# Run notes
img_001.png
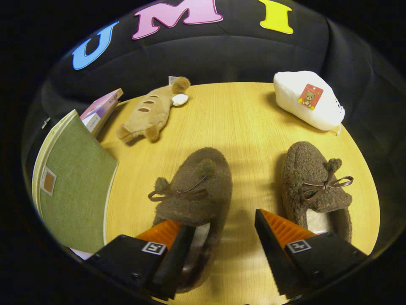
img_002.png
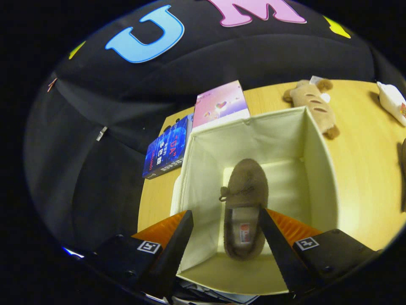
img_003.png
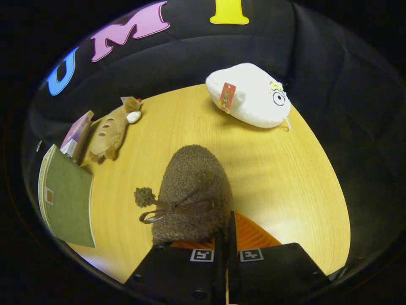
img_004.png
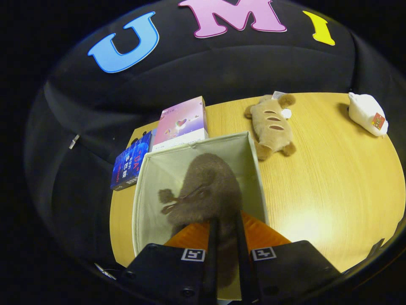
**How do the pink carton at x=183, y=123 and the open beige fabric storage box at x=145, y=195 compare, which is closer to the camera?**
the open beige fabric storage box

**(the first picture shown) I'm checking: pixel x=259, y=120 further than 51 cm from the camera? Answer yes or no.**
no

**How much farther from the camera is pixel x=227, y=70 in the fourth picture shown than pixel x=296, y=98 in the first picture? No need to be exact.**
24 cm

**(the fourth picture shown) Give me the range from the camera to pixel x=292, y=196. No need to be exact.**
26 cm

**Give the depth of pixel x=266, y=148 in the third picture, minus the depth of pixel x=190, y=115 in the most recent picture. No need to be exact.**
-14 cm

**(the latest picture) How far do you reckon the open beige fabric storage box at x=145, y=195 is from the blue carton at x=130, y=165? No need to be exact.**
24 cm

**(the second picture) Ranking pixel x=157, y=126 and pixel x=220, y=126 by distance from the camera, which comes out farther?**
pixel x=157, y=126

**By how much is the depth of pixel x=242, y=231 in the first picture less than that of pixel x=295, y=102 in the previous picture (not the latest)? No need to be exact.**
43 cm

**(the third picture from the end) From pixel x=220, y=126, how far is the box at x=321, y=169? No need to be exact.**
17 cm

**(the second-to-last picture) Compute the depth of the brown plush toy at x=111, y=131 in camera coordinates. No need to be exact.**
33 cm

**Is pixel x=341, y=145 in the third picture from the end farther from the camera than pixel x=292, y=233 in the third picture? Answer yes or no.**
yes

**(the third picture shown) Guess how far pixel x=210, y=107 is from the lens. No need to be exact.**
37 cm

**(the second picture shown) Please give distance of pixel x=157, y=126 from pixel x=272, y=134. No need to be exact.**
76 cm

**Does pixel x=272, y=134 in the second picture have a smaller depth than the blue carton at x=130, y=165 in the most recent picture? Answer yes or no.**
yes

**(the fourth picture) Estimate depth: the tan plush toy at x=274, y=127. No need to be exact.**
31 cm

